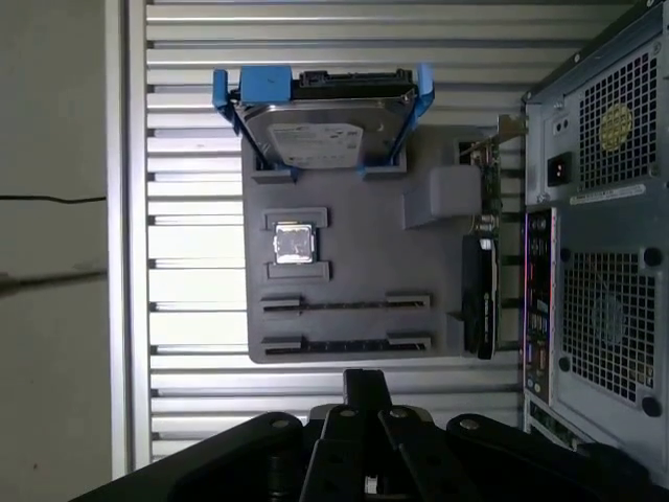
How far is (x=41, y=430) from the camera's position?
1180 mm

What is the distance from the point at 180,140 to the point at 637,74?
1.146 ft

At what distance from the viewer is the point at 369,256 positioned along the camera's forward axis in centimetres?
36.8

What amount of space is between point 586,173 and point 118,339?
41.3 centimetres

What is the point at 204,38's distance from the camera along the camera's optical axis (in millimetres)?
373

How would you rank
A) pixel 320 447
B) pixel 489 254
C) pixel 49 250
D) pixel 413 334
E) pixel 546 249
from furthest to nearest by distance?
pixel 49 250 → pixel 413 334 → pixel 546 249 → pixel 489 254 → pixel 320 447

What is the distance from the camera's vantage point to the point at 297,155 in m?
0.313

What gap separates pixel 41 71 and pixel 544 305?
1.418 metres

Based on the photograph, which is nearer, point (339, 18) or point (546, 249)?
point (546, 249)

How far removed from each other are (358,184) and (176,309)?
0.654 feet

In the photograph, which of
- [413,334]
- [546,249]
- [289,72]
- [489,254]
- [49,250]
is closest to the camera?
[289,72]

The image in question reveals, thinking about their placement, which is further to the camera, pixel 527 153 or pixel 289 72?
pixel 527 153

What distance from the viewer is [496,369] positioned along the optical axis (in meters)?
0.376

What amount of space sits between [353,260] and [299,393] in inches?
5.15

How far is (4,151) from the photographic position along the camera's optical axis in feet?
3.817

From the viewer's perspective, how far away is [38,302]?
116.4cm

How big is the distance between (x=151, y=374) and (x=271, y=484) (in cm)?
31.9

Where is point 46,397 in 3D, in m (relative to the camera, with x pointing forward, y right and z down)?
(1.175, -0.830, 0.410)

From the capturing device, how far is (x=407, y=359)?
375 millimetres

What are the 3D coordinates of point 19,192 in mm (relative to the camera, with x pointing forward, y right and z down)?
(1164, -900, -177)

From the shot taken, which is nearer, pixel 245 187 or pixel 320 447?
pixel 320 447

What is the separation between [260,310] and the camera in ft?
1.137

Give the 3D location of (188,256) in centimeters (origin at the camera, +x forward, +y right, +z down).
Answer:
(37.4, -13.3, 0.1)
